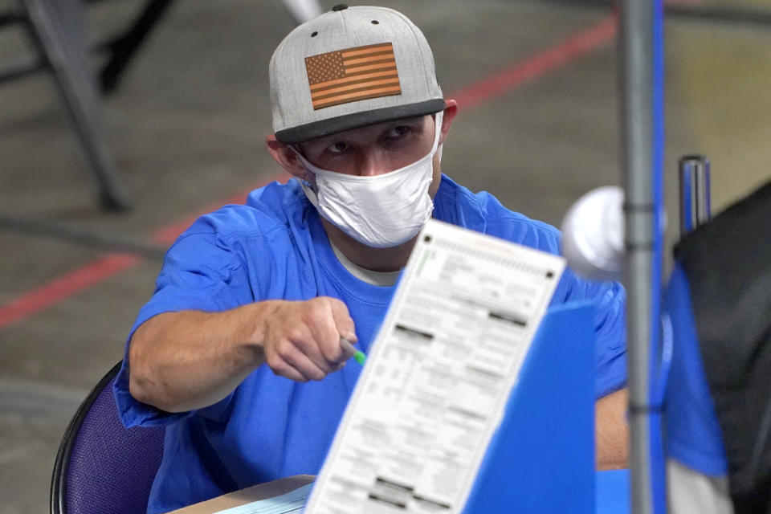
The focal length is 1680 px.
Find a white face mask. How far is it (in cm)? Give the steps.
Location: (377, 199)
Endpoints: (318, 209), (427, 191)
Size in the image = sqrt((427 - 318)^2 + (209 - 191)^2) = 110 px
Real size: about 12.8 cm
Depth = focal length * real size / size in the image = 1680 * 12.8 / 110 = 195.5 cm
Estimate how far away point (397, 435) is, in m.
1.407
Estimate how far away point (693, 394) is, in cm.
136.8
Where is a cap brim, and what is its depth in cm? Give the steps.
Location: (357, 120)
Endpoints: (275, 136), (444, 103)
Size in the image = sqrt((444 - 275)^2 + (136 - 103)^2) = 172 px
Real size: about 19.5 cm
Depth = focal length * real size / size in the image = 1680 * 19.5 / 172 = 190.5 cm
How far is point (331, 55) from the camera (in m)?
1.878
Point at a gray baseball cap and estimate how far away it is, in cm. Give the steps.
Location: (350, 74)
Endpoints: (271, 93), (432, 55)
Size in the image = sqrt((432 - 271)^2 + (93 - 55)^2) = 165 px
Real size: about 18.8 cm
Depth = focal length * real size / size in the image = 1680 * 18.8 / 165 = 191.4 cm
